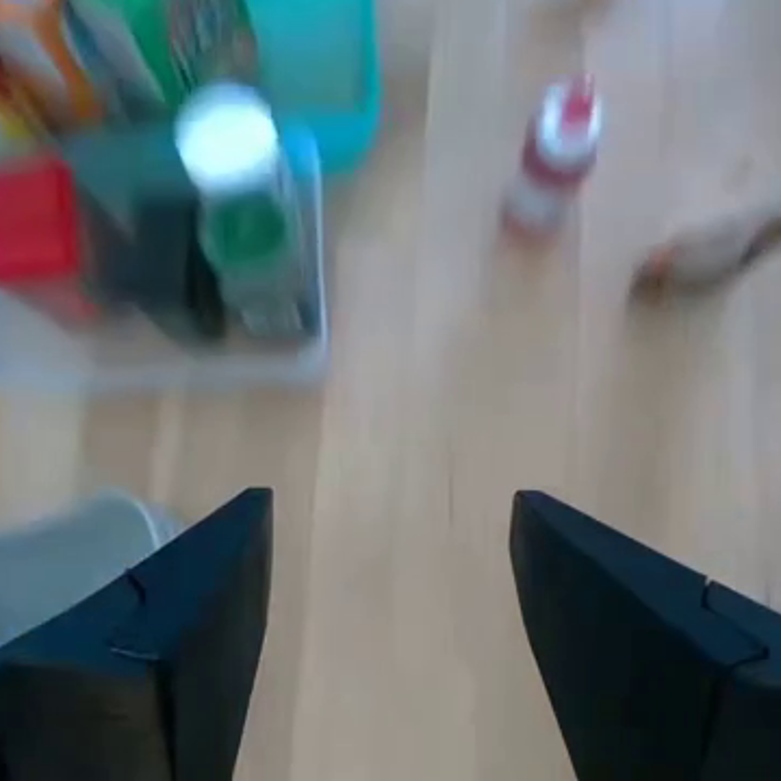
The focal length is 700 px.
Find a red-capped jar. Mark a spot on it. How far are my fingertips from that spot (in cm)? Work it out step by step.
Where the fingertips would meet: pixel (390, 520), depth ≈ 11.0 cm
Red-capped jar: pixel (558, 150), depth ≈ 32.2 cm
Ahead = object depth − fingertip depth = 32.2 − 11.0 = 21.2 cm
Right of the fingertips ≈ 9.7 cm
Down from the fingertips ≈ -13.3 cm
Distance = √(ahead² + right² + down²) = √(21.2² + 9.7² + (-13.3)²) = 26.8 cm
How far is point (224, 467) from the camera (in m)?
0.40
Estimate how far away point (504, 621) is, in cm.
36.9
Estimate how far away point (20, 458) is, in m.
0.41
